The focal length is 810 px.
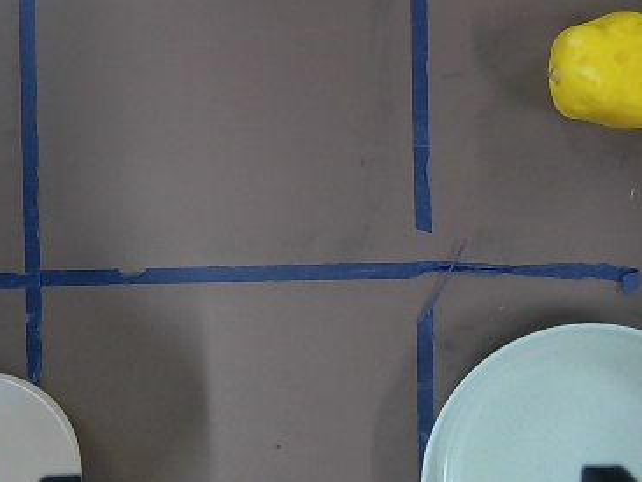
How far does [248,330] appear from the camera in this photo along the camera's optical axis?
512 millimetres

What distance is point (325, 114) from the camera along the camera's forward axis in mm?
500

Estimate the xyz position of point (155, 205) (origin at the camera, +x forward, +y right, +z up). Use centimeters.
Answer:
(50.2, -10.4, 2.2)

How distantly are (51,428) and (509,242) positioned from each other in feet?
0.97

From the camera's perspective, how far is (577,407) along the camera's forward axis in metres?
0.52

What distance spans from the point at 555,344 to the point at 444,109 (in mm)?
158

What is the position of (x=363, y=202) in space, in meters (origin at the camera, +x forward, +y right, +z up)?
(0.507, 0.027, 0.024)

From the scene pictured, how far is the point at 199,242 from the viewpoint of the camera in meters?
0.51

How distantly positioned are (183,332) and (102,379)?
0.06m

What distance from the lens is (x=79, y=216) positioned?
0.50 meters

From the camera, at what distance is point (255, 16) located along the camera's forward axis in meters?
0.49

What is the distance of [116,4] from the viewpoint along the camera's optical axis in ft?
1.60

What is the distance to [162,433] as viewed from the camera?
0.52 meters

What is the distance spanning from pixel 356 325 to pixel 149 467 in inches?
6.26

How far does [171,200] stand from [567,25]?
0.878 ft

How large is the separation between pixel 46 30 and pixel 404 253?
0.862 ft

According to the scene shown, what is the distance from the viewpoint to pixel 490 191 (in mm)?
509

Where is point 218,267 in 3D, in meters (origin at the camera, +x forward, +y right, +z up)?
(0.507, -0.064, -0.016)
